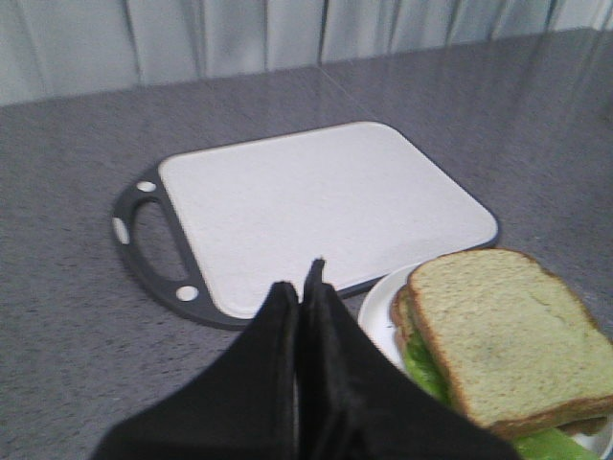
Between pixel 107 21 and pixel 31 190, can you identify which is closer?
pixel 31 190

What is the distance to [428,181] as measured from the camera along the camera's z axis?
0.530 metres

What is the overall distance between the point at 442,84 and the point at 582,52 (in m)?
0.365

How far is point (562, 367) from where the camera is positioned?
0.943 feet

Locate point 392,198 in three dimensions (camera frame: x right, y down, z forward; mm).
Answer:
(91, -11, 503)

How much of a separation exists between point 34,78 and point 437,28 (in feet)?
2.101

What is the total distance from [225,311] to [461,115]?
46.8 centimetres

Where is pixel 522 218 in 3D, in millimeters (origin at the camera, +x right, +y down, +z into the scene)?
(230, 10, 506)

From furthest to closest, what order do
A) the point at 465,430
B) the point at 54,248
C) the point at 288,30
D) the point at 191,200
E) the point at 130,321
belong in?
the point at 288,30, the point at 191,200, the point at 54,248, the point at 130,321, the point at 465,430

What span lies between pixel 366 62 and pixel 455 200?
1.200 ft

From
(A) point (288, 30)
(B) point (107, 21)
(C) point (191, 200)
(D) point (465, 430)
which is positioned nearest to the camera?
(D) point (465, 430)

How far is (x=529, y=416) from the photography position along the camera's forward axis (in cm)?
26.6

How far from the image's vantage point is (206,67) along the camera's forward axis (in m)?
0.682

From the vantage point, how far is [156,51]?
632 mm

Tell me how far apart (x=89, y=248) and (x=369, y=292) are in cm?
25.1

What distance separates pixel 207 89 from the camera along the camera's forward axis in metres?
0.667

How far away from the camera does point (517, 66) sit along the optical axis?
82.5 cm

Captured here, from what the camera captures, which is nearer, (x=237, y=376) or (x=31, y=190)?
(x=237, y=376)

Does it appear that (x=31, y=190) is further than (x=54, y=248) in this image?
Yes

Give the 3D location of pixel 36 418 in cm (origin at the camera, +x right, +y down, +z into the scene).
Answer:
(-17.5, 13.6, 30.6)

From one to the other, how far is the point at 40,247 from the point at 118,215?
71 mm

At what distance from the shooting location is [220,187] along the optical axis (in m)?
0.493

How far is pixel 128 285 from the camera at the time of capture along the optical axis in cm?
39.4
